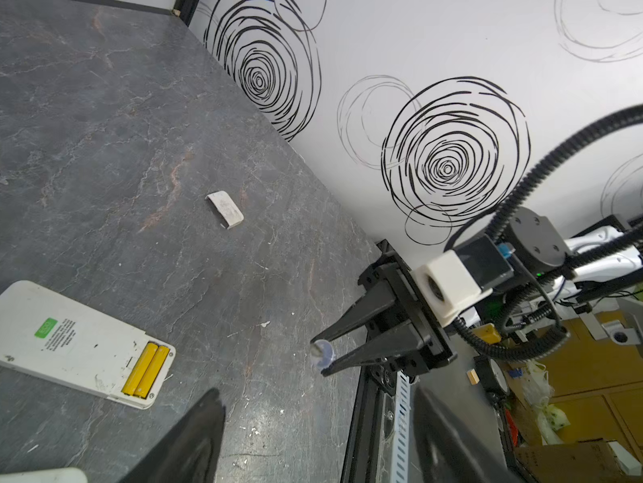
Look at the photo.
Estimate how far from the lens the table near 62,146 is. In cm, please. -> The depth is 30.2cm.
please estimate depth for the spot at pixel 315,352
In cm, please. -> Its depth is about 21.2cm.
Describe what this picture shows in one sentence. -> A dark, marble-patterned table holds a white device with its battery compartment open and a small white piece, while a black robot gripper reaches in from the right in front of a wall decorated with black circles.
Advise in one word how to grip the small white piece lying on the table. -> Gently
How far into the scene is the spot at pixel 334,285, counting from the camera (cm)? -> The camera is 52.4cm from the spot at pixel 334,285.
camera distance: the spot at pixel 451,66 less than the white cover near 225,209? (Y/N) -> N
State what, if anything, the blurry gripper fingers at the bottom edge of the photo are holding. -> They are not holding anything.
